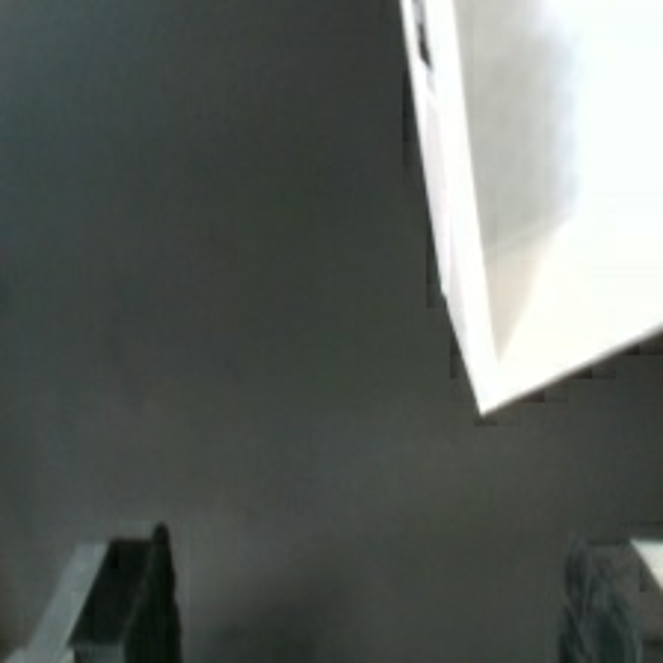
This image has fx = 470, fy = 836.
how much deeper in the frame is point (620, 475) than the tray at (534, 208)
0.9 inches
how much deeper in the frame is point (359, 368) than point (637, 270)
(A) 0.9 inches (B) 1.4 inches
B
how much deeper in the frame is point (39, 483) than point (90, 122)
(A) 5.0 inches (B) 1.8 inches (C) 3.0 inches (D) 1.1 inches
D
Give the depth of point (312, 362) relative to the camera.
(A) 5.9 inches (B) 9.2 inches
A
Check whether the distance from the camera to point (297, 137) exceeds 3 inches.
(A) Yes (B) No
A
